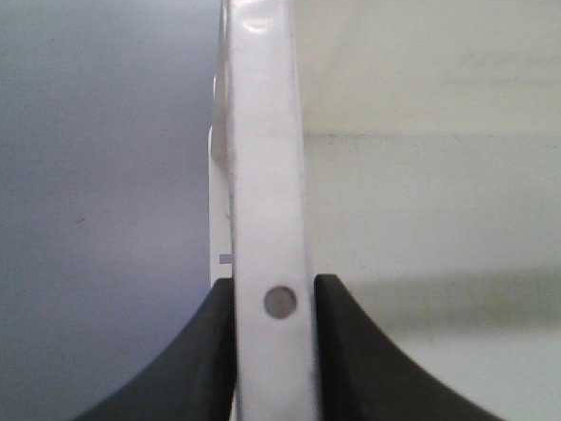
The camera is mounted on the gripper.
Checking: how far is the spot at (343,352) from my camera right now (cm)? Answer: About 8.4cm
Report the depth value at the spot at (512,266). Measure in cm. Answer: About 34.0cm
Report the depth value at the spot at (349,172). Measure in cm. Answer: About 33.7cm
